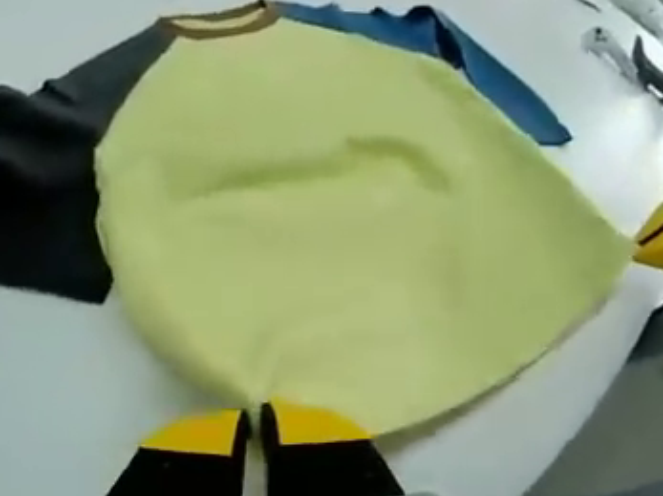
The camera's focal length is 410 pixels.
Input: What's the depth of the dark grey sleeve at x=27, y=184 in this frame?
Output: 0.196 m
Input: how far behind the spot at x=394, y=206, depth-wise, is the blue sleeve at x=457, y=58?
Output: 0.135 m
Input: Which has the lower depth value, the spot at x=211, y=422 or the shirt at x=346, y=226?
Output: the spot at x=211, y=422
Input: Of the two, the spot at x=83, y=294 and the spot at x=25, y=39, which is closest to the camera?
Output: the spot at x=83, y=294
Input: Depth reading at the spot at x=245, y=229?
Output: 0.226 m
